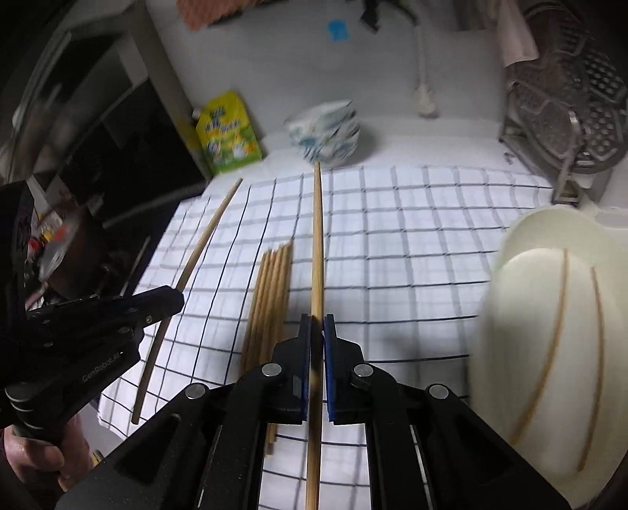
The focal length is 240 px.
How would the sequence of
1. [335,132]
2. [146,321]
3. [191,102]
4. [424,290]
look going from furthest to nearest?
[191,102], [335,132], [424,290], [146,321]

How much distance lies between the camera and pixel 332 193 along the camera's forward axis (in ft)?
1.114

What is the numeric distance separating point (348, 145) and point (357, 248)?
0.603 feet

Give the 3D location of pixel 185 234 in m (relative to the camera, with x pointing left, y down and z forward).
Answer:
(0.229, -0.058, 0.381)

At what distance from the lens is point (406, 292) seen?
0.765 feet

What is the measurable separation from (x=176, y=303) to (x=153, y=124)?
442 millimetres

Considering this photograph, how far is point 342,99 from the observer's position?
1.262ft

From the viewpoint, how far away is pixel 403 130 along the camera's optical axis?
0.410 m

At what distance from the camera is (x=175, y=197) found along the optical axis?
503 millimetres

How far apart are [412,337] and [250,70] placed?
515mm

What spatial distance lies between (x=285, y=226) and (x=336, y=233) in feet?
0.248

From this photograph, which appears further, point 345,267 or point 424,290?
point 345,267

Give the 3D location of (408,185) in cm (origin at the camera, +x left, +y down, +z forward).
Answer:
(-13.2, -11.6, 31.1)

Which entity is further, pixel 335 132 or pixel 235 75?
pixel 235 75

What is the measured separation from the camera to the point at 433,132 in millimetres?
397

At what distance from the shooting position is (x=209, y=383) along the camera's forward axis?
221 millimetres

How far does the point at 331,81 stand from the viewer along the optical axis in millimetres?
354
